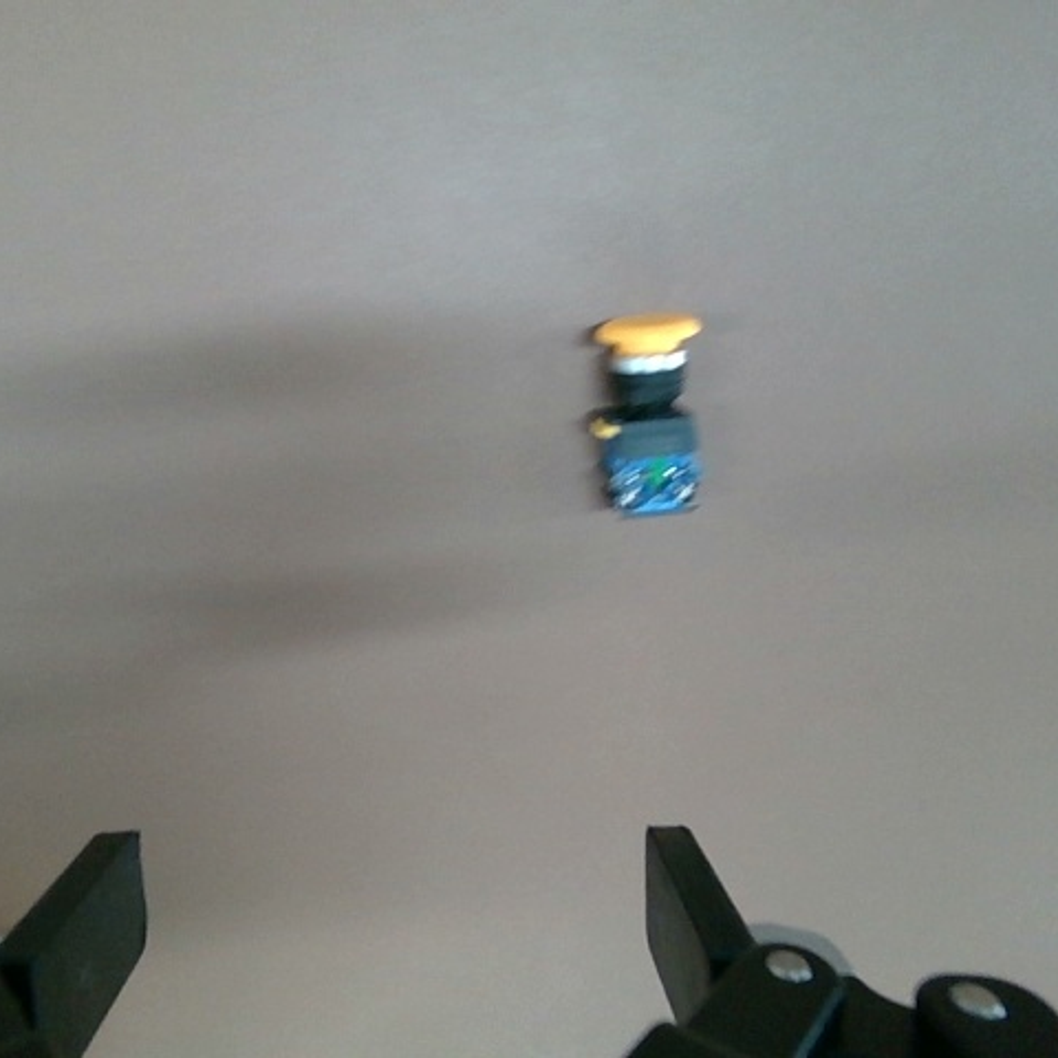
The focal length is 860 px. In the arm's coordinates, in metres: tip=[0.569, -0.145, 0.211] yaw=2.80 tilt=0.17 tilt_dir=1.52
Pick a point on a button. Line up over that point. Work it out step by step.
Button: pixel (646, 419)
Going straight down, the gripper lands at: (395, 536)
Error right in the image: about 0.101 m
Error up in the image: about 0.051 m
Image right, in the arm's axes = (cos(yaw), sin(yaw)) = (cos(2.80), sin(2.80)) = (-0.942, 0.335)
Image up, in the arm's axes = (-sin(yaw), cos(yaw)) = (-0.335, -0.942)
Move = error right * image right + error up * image up = 0.101 * (-0.942, 0.335) + 0.051 * (-0.335, -0.942) = (-0.112, -0.014) m
Target = tip + move = (0.569, -0.145) + (-0.112, -0.014) = (0.457, -0.159) m
Distance to move = sqrt((-0.112)^2 + (-0.014)^2) = 0.113 m
Lined up before moving (within 0.02 m)? 0.113 >= 0.02, so no
